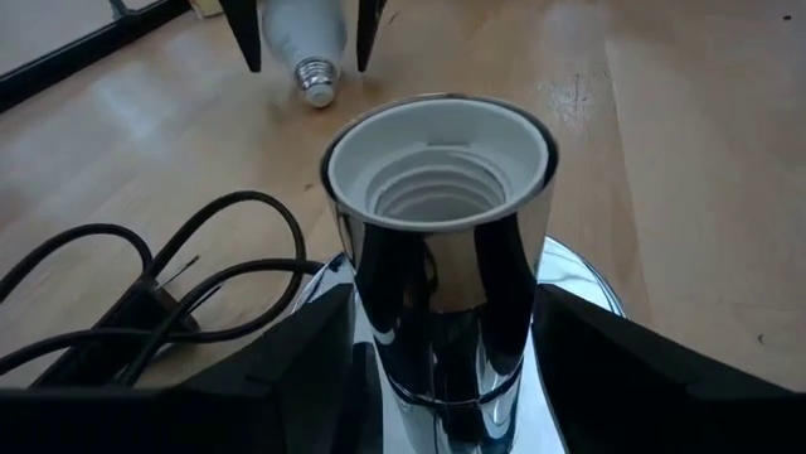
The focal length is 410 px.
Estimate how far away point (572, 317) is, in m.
0.085
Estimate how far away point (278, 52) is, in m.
0.273
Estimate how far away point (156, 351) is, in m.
0.150
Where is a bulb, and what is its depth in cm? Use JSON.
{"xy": [304, 23], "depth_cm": 27.0}
